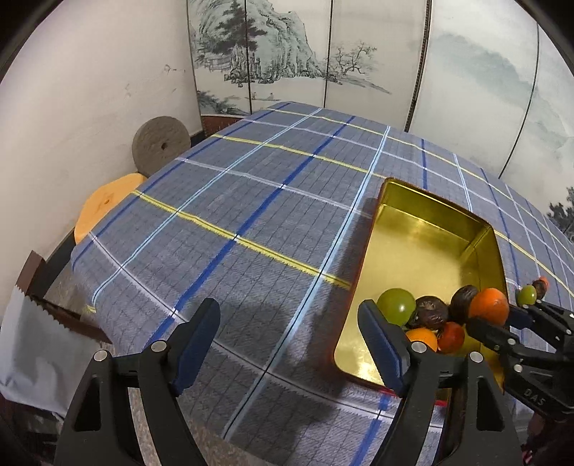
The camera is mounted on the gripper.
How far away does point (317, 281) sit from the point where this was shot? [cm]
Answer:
about 21.2 cm
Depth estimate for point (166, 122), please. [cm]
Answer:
about 117.3 cm
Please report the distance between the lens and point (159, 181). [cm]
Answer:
about 32.4 cm
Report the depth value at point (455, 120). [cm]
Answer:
about 58.5 cm
